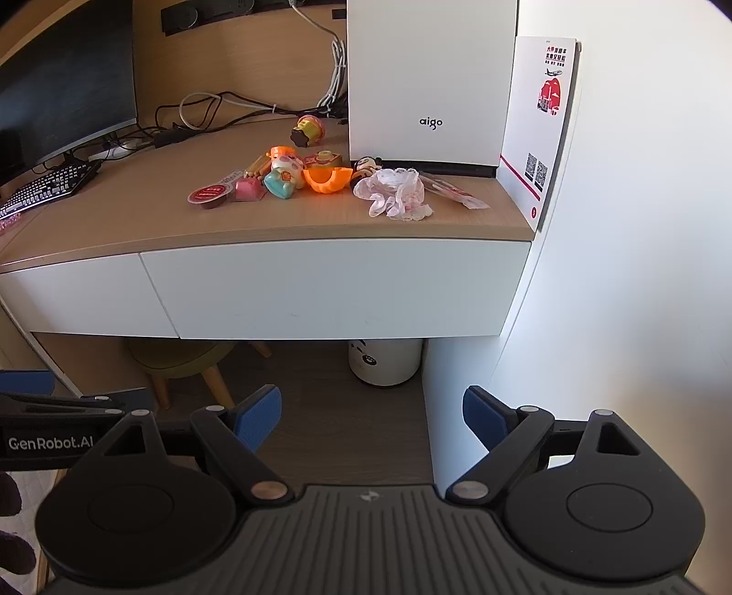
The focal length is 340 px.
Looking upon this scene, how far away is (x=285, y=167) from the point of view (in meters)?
0.384

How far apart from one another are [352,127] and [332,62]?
424 mm

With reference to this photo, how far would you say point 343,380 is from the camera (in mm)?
1174

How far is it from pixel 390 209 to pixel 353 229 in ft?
0.148

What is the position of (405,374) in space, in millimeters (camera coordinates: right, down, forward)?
(108, 211, 1111)

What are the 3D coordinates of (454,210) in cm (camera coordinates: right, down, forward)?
(9.5, -11.6, 37.3)

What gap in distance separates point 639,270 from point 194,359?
0.890 metres

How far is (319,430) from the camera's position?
3.425 feet

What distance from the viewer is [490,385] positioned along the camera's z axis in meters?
0.513

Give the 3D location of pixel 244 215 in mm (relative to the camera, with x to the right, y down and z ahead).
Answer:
(-153, -114, 373)

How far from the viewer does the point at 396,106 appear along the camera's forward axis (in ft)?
1.262

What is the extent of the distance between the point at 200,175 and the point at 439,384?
0.752m

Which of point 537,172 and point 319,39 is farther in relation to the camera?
point 319,39

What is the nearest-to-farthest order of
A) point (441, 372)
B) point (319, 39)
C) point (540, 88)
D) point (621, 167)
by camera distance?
point (621, 167) → point (540, 88) → point (319, 39) → point (441, 372)

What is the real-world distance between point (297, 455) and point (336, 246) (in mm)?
830

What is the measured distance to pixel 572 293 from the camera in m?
0.286

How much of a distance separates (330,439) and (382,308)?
72.8 centimetres

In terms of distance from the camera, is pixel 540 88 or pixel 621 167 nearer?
pixel 621 167

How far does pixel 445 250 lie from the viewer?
376 mm

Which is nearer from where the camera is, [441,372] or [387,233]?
[387,233]

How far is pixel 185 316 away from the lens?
42.7 cm

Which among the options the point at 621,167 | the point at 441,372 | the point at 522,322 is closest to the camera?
the point at 621,167

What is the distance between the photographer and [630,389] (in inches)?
7.84
